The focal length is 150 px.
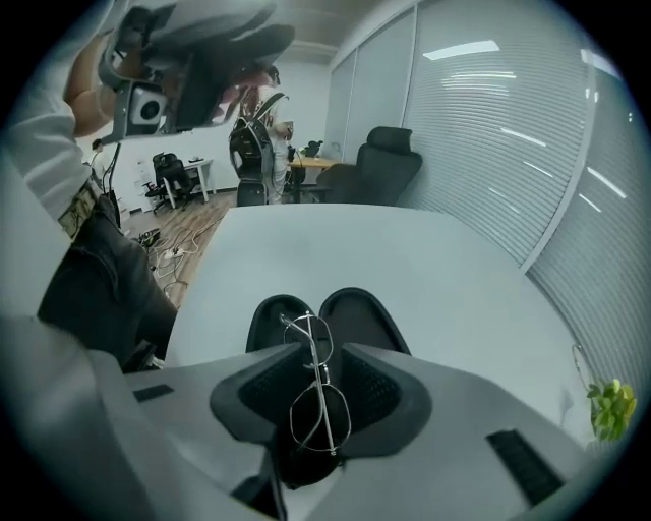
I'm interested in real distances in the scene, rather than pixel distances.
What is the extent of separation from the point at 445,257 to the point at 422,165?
0.792 m

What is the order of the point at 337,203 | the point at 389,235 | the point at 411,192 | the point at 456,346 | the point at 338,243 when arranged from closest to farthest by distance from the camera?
the point at 456,346
the point at 338,243
the point at 389,235
the point at 411,192
the point at 337,203

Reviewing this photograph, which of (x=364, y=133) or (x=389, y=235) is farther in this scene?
(x=364, y=133)

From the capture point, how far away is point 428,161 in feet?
2.342

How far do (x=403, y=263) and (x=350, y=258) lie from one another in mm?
112

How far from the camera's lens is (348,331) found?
152 millimetres

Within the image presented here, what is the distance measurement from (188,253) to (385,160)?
189.6 centimetres

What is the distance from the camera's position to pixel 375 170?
93.3cm

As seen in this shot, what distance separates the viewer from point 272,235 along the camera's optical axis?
0.314 metres

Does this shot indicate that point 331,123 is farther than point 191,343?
Yes

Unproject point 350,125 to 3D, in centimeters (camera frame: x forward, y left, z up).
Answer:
(141.3, -28.1, 158.4)

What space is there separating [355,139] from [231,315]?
6.281 ft

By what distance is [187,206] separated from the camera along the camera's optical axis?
203.2 cm

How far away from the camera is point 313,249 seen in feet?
0.961

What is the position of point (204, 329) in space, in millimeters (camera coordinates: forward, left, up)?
(150, 148, -81)

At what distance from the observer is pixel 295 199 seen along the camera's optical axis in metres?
2.008

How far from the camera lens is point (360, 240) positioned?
335 mm
